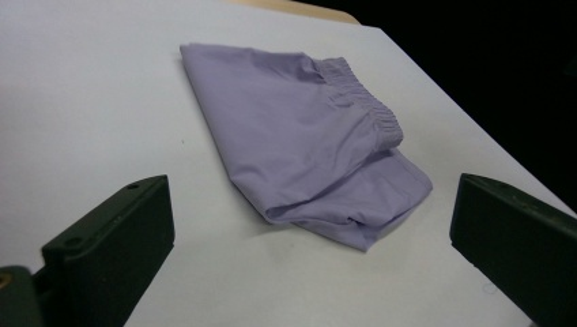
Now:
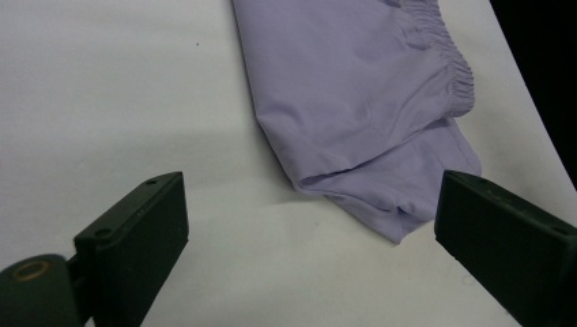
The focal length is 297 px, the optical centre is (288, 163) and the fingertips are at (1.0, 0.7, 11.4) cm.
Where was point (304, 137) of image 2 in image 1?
[266, 184]
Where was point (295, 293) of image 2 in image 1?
[284, 299]
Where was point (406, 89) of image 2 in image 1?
[339, 135]
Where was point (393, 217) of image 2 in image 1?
[354, 229]
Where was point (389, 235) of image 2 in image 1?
[354, 244]
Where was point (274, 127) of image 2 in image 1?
[242, 181]
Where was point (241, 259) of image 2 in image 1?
[234, 278]
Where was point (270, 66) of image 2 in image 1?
[234, 143]
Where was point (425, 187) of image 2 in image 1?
[375, 201]
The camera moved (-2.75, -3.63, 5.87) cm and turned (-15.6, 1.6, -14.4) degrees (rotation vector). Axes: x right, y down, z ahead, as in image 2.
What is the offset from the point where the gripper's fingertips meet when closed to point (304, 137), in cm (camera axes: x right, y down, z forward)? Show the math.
Match in image 1: (266, 184)
Lens distortion: small
Without the rotation = (266, 184) rotated by (15.6, -1.6, 14.4) degrees = (263, 96)
Disparity in x = 263 - 304 = -41 px
Pixels from centre = 263 - 288 = -25 px
Depth = (focal length × move right - pixels from centre × move ahead) / disparity = (297 × (-2.75) - (-25) × 5.87) / (-41) = (-816.75 - (-146.75)) / (-41) = -670 / (-41) = 16.3 cm
Right of the camera = (x - centre x) × depth / focal length = (304 - 288) × 16.3 / 297 = 0.9 cm
Down from the camera = (y - centre y) × depth / focal length = (137 - 163) × 16.3 / 297 = -1.4 cm
Offset = (right, down, depth) - fingertips = (0.9, -1.4, 16.3) - (1.0, 0.7, 11.4) = (-0.1, -2.1, 4.9) cm
Would closing now pinch that exact spot? no
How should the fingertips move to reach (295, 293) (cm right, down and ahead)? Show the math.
Match in image 1: (284, 299)
Lens distortion: small
Without the rotation = (284, 299) rotated by (15.6, -1.6, 14.4) degrees = (255, 205)
Disparity in y = 205 - 293 = -88 px
Pixels from centre = 205 - 163 = 42 px
Depth = (focal length × move down - pixels from centre × move ahead) / disparity = (297 × (-3.63) - 42 × 5.87) / (-88) = (-1078.11 - 246.54) / (-88) = -1324.65 / (-88) = 15.1 cm
Right of the camera = (x - centre x) × depth / focal length = (295 - 288) × 15.1 / 297 = 0.4 cm
Down from the camera = (y - centre y) × depth / focal length = (293 - 163) × 15.1 / 297 = 6.6 cm
Offset = (right, down, depth) - fingertips = (0.4, 6.6, 15.1) - (1.0, 0.7, 11.4) = (-0.6, 5.9, 3.7) cm
Would closing now pinch that exact spot? no
